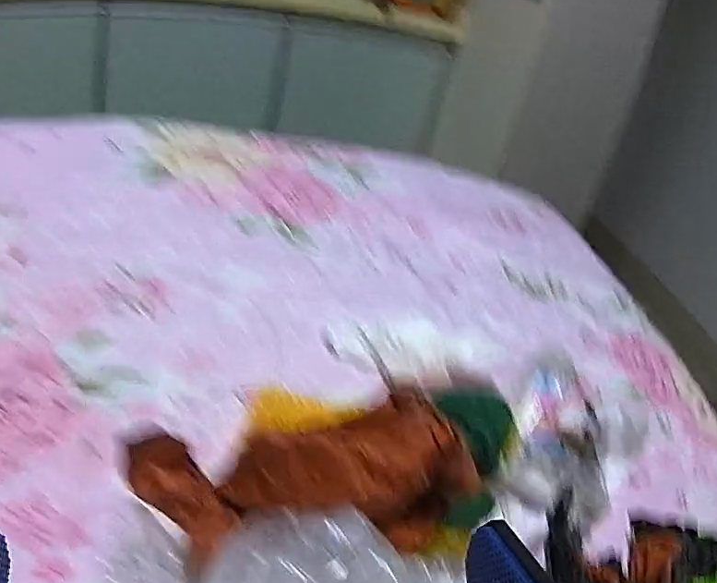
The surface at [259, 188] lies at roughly 0.419 m from the camera.
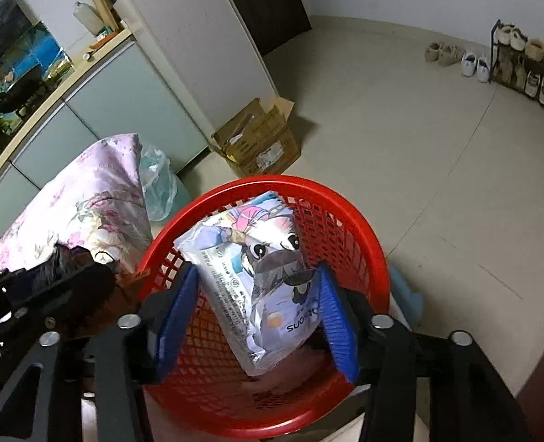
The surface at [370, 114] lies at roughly 1.161 m from the camera.
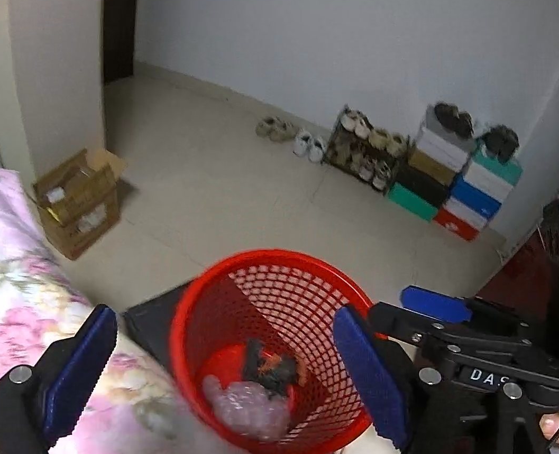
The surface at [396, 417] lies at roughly 0.067 m from the camera.
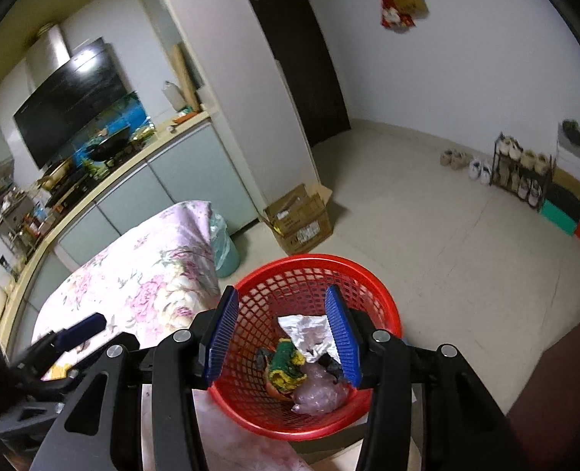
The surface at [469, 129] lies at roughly 1.176 m from the camera.
